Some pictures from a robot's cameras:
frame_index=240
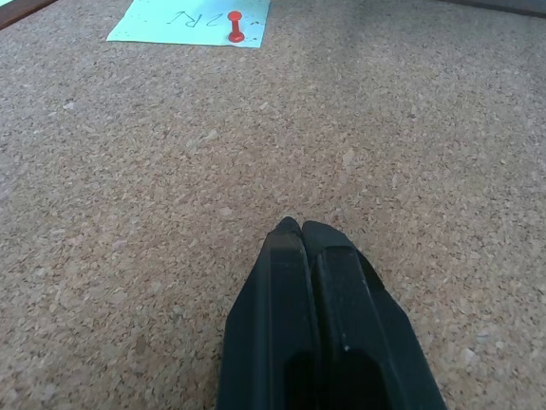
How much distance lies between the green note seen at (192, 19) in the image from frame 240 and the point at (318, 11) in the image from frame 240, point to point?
6.7 centimetres
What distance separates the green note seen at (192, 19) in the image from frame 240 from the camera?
19.1 centimetres
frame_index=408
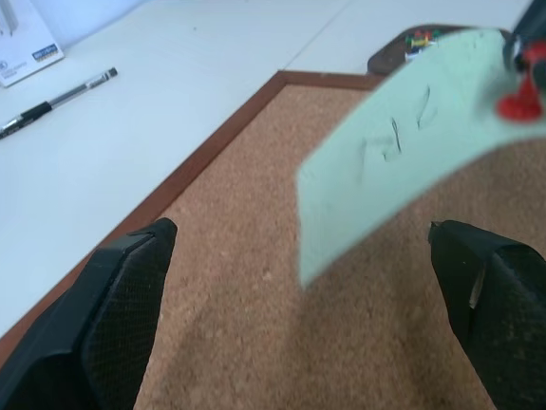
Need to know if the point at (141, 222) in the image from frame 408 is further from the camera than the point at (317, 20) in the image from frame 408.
no
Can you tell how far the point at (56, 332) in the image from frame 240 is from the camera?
9.0 centimetres
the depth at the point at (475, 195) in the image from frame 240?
11.7 centimetres
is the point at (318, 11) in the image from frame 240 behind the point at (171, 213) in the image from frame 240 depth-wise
yes
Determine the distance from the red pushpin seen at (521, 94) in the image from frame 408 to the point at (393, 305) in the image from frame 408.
9.3 centimetres
